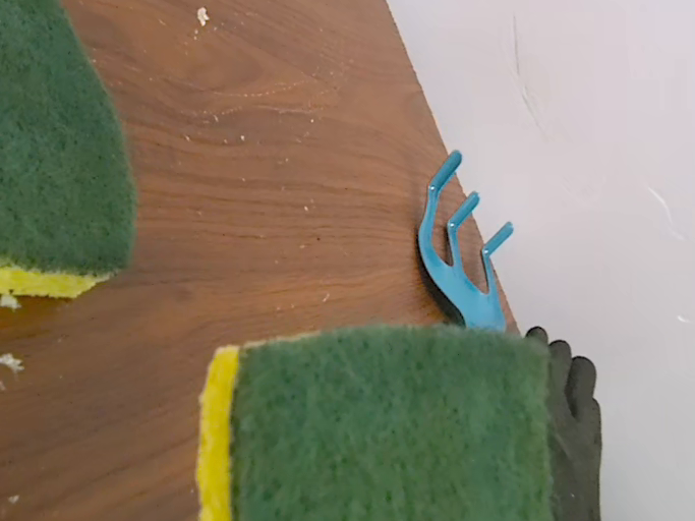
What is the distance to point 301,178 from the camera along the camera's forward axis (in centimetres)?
31.5

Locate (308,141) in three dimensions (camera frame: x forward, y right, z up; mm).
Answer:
(333, -19, 53)

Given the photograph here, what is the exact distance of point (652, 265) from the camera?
0.458 meters

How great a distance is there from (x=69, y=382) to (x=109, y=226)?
0.128 feet

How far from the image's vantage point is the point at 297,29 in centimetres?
37.4

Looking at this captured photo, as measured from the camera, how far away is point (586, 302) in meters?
0.480

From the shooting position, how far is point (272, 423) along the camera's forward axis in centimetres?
8.5

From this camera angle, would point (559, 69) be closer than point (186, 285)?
No

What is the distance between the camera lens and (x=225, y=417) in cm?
8.5

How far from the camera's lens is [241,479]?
0.269 feet

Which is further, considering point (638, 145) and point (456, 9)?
point (456, 9)

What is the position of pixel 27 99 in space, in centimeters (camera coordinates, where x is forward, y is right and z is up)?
(16.8, -7.9, 3.7)

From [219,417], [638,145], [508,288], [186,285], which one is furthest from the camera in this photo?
[508,288]

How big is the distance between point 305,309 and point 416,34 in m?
0.319

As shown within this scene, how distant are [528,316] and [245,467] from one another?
44.2 centimetres

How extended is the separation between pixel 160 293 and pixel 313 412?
0.138 metres

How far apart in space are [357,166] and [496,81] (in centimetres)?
18.5

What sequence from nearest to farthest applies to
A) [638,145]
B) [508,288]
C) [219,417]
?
[219,417] → [638,145] → [508,288]

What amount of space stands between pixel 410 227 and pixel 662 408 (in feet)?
0.707

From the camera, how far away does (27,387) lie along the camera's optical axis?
0.166m

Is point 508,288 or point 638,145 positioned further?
point 508,288

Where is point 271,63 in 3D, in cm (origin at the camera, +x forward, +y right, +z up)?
(33.4, -3.8, 8.9)

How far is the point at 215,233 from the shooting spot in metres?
0.248
